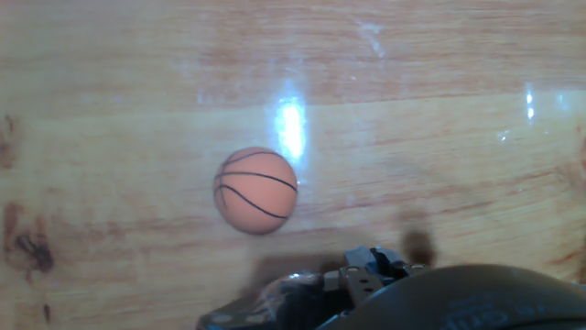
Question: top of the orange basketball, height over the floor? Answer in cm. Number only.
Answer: 5.8

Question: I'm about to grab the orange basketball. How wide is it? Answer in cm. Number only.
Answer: 5.7

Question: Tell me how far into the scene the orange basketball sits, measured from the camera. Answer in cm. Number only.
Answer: 27.3

